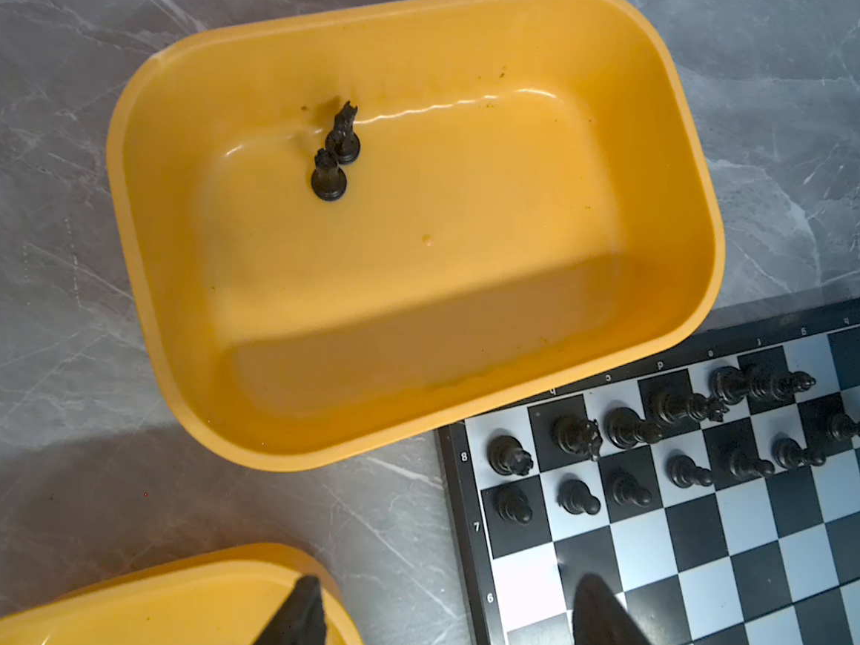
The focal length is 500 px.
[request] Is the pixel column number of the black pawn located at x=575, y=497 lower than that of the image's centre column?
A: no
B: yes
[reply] A
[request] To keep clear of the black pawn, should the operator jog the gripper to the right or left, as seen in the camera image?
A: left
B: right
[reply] A
